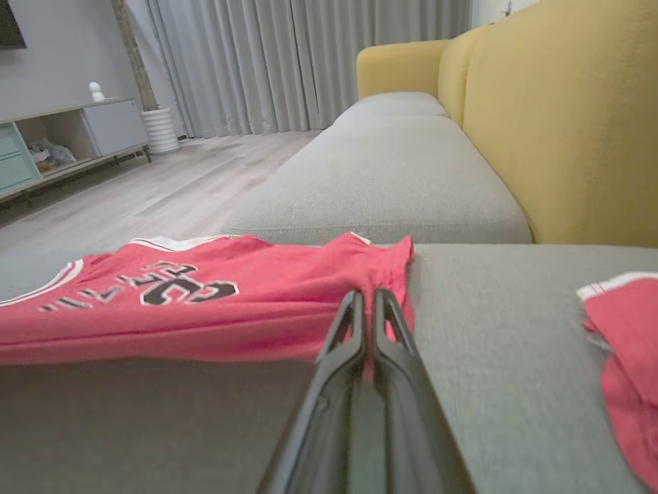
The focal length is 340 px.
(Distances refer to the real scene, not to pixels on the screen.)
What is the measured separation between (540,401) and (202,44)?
4197 mm

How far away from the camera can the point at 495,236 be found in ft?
1.69

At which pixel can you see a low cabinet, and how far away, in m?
[9,158], 1.968 m

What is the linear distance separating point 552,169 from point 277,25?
3570 mm

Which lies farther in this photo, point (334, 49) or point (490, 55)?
point (334, 49)

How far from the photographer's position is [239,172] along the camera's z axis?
7.826 ft

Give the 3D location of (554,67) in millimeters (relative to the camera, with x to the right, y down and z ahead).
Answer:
(354, -284, 511)

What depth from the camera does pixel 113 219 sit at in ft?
5.98

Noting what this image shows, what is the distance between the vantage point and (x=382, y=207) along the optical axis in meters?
0.57

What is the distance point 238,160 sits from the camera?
2.71 meters

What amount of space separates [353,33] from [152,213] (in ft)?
8.48

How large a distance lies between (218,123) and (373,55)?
6.583ft

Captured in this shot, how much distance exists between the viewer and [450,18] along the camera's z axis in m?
3.06

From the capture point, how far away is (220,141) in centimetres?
366.9

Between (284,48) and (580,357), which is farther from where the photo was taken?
(284,48)

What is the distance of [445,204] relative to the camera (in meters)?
0.55

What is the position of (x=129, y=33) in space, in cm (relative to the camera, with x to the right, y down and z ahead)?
(-161.9, -173.0, 300.2)

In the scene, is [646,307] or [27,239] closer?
[646,307]
